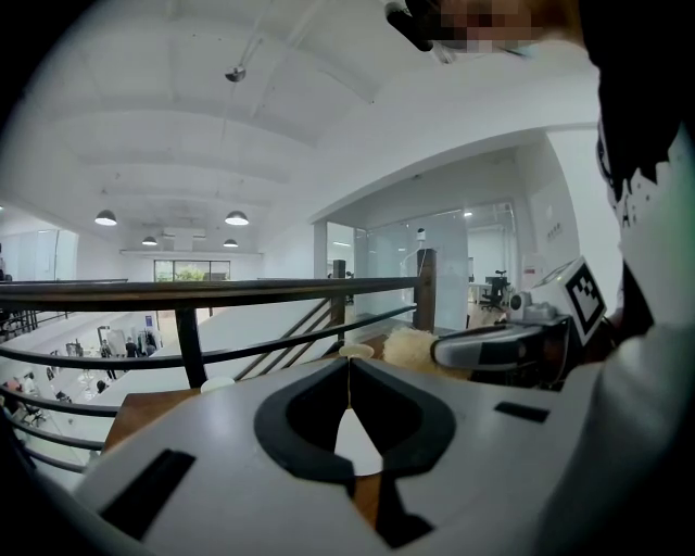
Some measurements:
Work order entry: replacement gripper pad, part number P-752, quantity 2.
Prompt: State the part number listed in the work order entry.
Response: The part number listed is P-752.

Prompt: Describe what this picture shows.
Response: A fisheye view from a gripper shows its black-tipped jaws in front of a dark railing, with a fluffy tan object and a device bearing a black-and-white marker to the right, and a bright white interior beyond.

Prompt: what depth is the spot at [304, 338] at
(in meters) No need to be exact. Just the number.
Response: 0.6

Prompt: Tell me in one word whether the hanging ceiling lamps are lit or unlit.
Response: Lit

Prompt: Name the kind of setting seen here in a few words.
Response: An upper level of a bright indoor workspace

